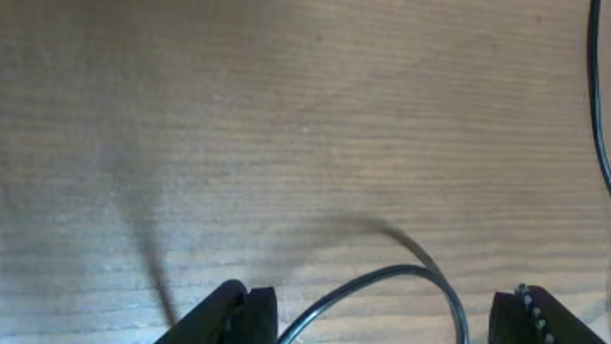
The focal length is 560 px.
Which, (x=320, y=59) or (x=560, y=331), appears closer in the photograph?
(x=560, y=331)

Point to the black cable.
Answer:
(596, 69)

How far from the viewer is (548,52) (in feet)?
0.987

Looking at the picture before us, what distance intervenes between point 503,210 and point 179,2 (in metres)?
0.191

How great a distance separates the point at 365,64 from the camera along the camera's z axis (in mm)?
259

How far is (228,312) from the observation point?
85 millimetres

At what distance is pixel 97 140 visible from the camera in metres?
0.219

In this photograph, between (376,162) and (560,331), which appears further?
(376,162)

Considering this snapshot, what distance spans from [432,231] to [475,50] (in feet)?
0.318

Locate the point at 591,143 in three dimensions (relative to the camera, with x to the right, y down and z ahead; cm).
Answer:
(17.2, -1.6, 31.6)

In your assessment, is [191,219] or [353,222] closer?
[191,219]

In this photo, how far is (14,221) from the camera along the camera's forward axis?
0.694 ft

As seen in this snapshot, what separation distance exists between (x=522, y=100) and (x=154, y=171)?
0.194 m

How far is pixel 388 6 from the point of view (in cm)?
26.2

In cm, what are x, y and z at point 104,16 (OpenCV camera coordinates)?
(-7.5, -5.9, 21.8)

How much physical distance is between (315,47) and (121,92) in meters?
0.083

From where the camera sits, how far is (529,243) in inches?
11.78

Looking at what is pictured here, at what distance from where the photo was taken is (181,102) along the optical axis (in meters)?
0.230
